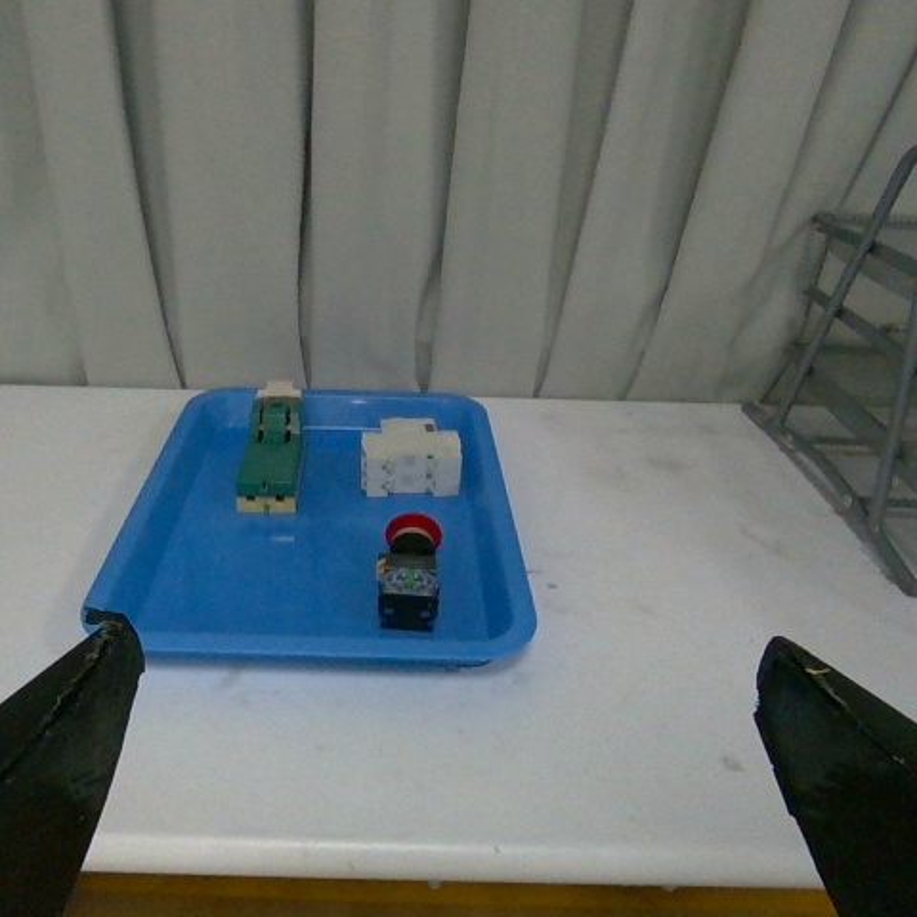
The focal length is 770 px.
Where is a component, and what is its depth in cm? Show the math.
Position in the image: (411, 457)
Endpoints: (362, 457), (461, 457)
Apparent size = 461 - 362 = 99 px
True size ≈ 7.6 cm
Distance from the camera = focal length · true size / apparent size = 770 · 7.6 / 99 = 59.1 cm
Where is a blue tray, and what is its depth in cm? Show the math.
Position in the image: (211, 581)
Endpoints: (126, 519), (515, 532)
Apparent size = √((515 - 126)² + (532 - 519)²) = 389 px
True size ≈ 26.1 cm
Distance from the camera = focal length · true size / apparent size = 770 · 26.1 / 389 = 51.7 cm
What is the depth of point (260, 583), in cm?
50.8
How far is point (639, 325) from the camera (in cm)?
70.3
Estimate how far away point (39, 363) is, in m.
0.736
